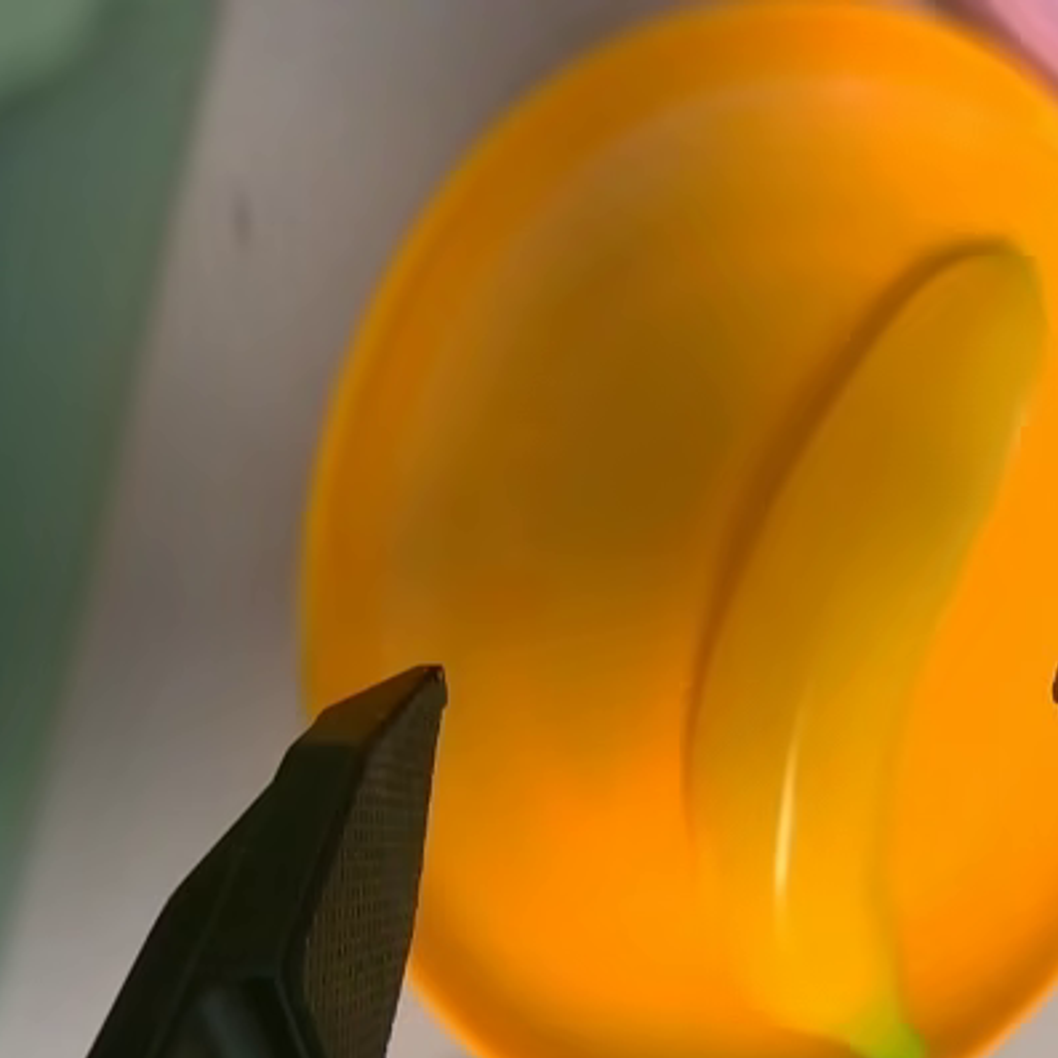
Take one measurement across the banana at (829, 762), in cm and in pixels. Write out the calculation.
Physical size ≈ 14.1 cm
Opposite edges: (785, 1024), (909, 288)
Size in pixels = √((909 - 785)² + (1024 - 288)²) = 746 px
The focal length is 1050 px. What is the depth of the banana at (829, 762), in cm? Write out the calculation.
Depth = focal length · physical size / size in pixels = 1050 · 14.1 / 746 = 19.8 cm
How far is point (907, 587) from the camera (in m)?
0.196
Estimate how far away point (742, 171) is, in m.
0.177
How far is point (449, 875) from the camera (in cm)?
17.0
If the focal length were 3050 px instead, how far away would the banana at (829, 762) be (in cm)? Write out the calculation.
Depth = focal length · physical size / size in pixels = 3050 · 14.1 / 746 = 57.6 cm
